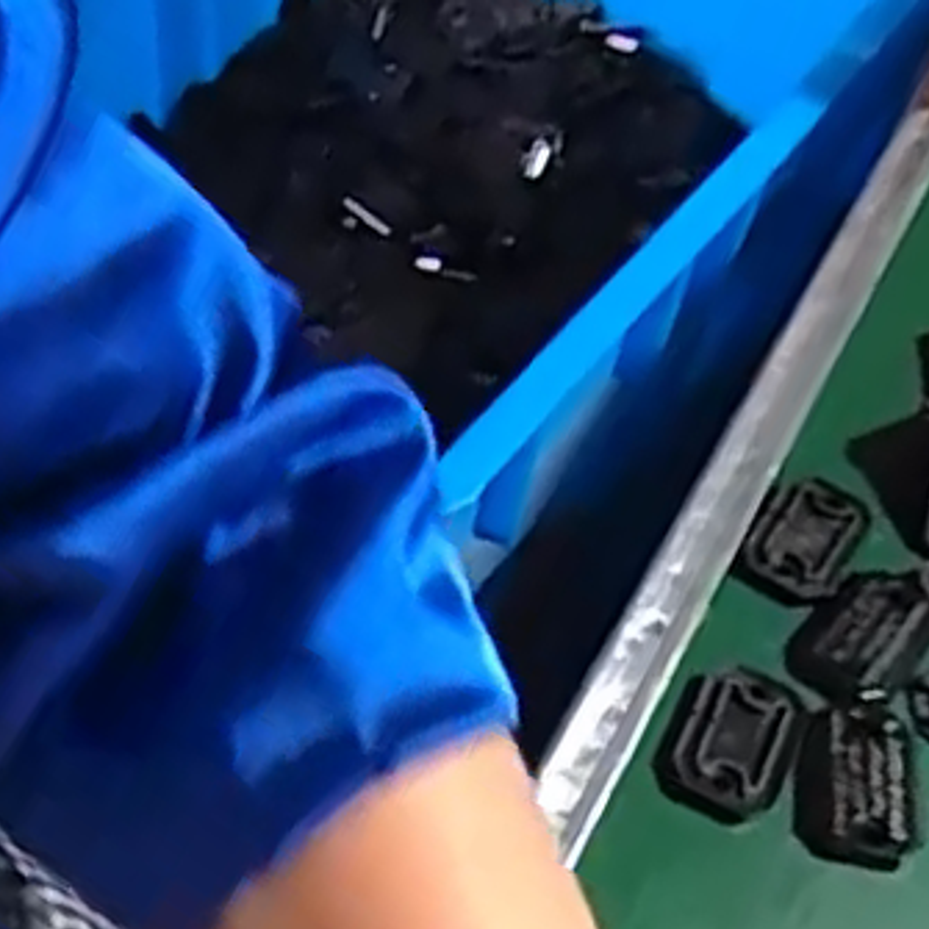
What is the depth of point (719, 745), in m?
0.391
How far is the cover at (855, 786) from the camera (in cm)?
38.8
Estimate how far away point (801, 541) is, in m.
0.432
